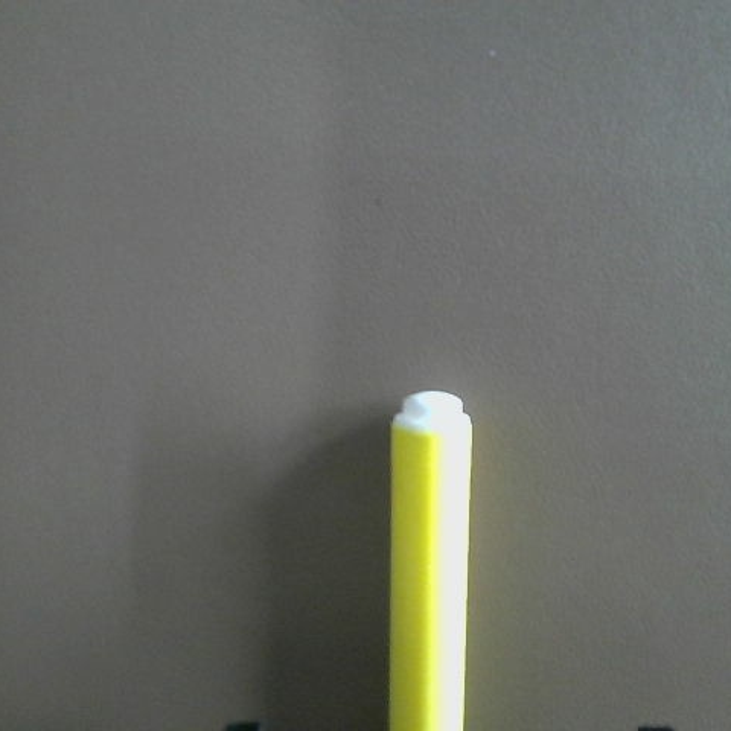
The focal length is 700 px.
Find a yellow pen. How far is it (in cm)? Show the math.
Pixel: (431, 427)
Opposite edges: (392, 560), (466, 561)
Span in pixels = sqrt((466 - 392)^2 + (561 - 560)^2) = 74 px
True span ≈ 1.5 cm
Distance = focal length * true span / span in pixels = 700 * 1.5 / 74 = 14.2 cm
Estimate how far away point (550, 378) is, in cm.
15.0
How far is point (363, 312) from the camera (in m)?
0.148
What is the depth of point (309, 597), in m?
0.153
